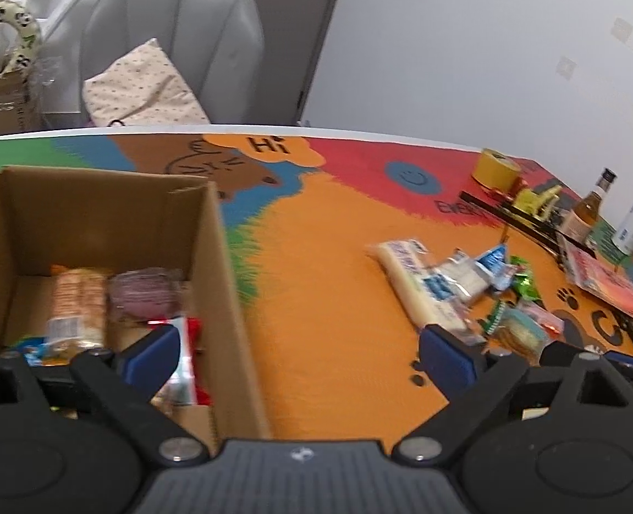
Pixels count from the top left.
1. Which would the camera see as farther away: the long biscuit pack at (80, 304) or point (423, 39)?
Point (423, 39)
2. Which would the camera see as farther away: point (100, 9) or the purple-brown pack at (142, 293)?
Point (100, 9)
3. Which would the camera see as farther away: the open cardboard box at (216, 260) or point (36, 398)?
The open cardboard box at (216, 260)
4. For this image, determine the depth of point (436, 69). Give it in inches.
Approximately 50.6 inches
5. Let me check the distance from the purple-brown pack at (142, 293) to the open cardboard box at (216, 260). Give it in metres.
Approximately 0.074 metres
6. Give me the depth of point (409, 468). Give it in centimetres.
Approximately 6.0 centimetres
